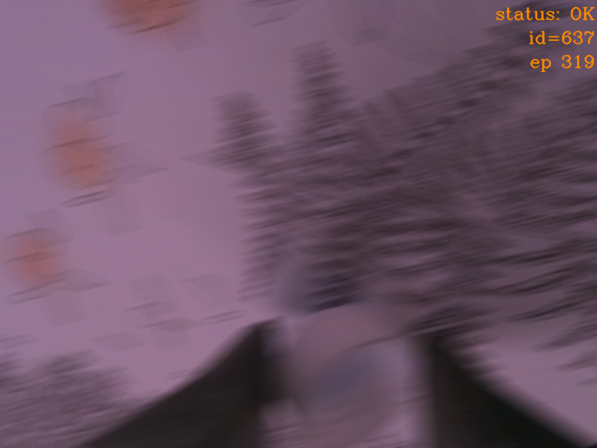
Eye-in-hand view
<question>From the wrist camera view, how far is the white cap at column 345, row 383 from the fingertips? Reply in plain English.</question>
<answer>0.016m, roughly.</answer>
